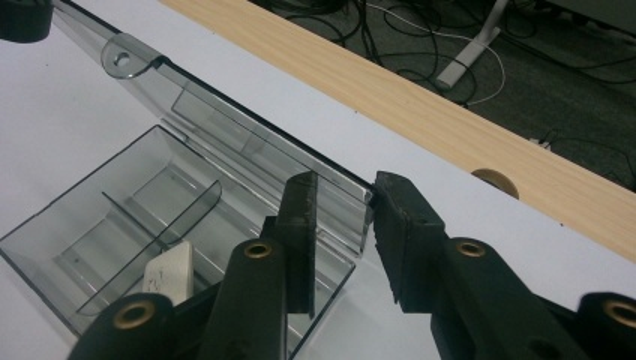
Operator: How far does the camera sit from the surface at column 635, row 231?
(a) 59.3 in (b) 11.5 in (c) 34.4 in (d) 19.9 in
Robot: (b)
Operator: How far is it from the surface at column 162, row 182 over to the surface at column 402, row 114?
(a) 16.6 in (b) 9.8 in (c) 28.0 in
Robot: (b)
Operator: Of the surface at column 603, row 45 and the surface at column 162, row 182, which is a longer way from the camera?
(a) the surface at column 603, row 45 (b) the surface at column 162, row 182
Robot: (a)
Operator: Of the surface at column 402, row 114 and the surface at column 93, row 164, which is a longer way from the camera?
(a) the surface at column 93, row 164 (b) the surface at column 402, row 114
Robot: (b)
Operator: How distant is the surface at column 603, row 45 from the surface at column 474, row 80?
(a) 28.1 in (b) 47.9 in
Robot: (a)
